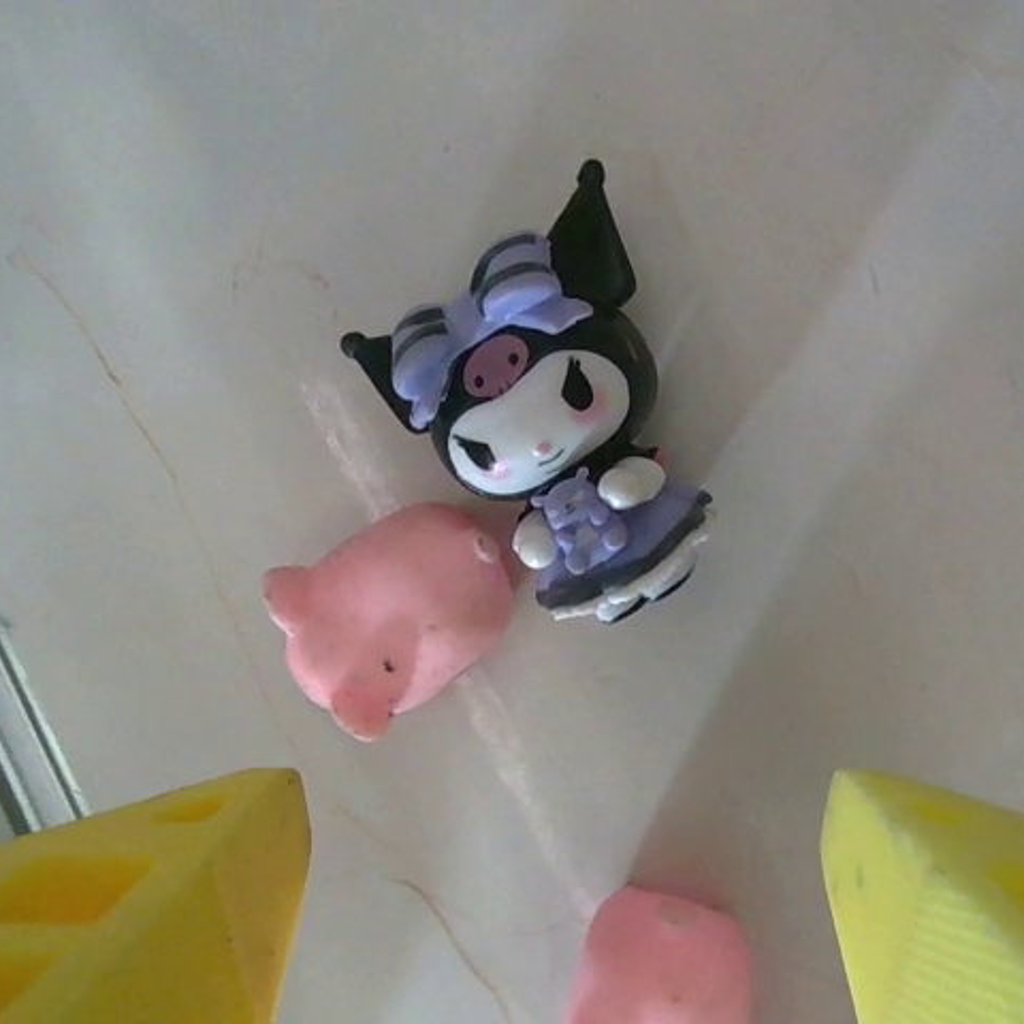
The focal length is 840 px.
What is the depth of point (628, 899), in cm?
14.4
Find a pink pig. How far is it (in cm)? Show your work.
Location: (404, 606)
Opposite edges: (290, 669), (507, 569)
Apparent size = √((507 - 290)² + (669 - 569)²) = 239 px
Real size ≈ 4.0 cm
Distance = focal length · real size / apparent size = 840 · 4.0 / 239 = 14.1 cm
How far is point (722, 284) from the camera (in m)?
0.145
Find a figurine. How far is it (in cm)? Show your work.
Location: (528, 378)
Opposite edges: (477, 265), (694, 566)
Apparent size = √((694 - 477)² + (566 - 265)²) = 371 px
Real size ≈ 5.7 cm
Distance = focal length · real size / apparent size = 840 · 5.7 / 371 = 12.9 cm
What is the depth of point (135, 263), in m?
0.173
